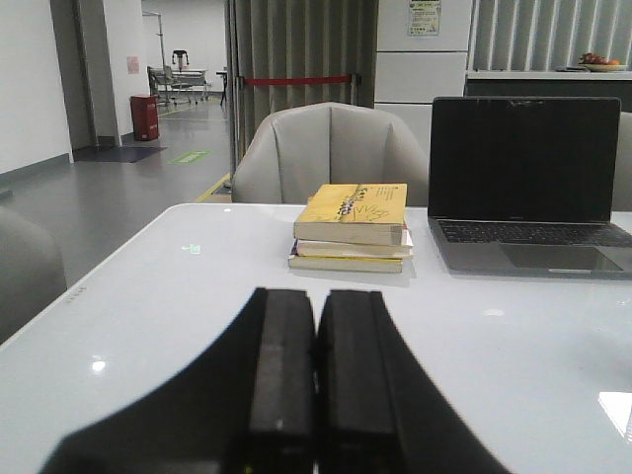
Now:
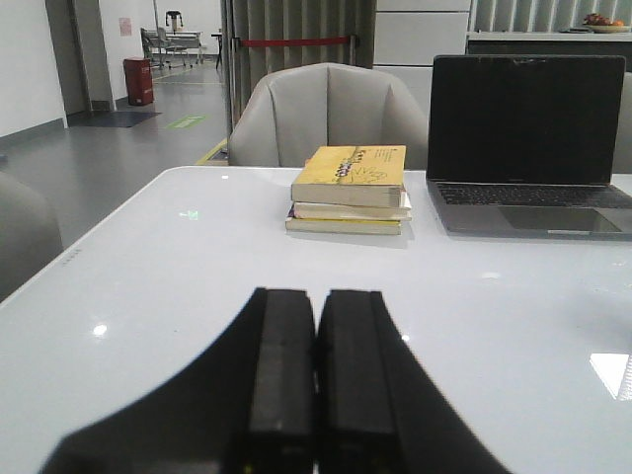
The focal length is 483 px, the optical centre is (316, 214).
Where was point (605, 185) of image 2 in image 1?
[605, 223]
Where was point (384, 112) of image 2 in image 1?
[385, 150]
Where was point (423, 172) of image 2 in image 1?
[424, 209]
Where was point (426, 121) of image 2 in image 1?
[426, 160]
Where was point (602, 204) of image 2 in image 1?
[603, 243]
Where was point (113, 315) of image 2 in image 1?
[115, 355]
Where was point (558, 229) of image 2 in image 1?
[559, 268]
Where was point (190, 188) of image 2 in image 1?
[193, 225]
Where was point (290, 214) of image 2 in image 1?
[293, 252]
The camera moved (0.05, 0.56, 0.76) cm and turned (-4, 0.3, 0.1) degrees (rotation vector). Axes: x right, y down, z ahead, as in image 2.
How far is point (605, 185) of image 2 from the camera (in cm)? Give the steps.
Same point in image 1: (605, 223)
Lens distortion: small
Corrected for the turn = (605, 223) rotated by (4, -0.3, -0.1) degrees = (602, 189)
Shift in y = 189 - 185 = 4 px, too small to triangulate
Estimated depth ≈ 80.1 cm
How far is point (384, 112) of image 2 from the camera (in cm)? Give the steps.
Same point in image 1: (385, 150)
Lens distortion: small
Corrected for the turn = (385, 150) rotated by (4, -0.3, -0.1) degrees = (383, 115)
Shift in y = 115 - 112 = 3 px, too small to triangulate
Estimated depth ≈ 115.5 cm
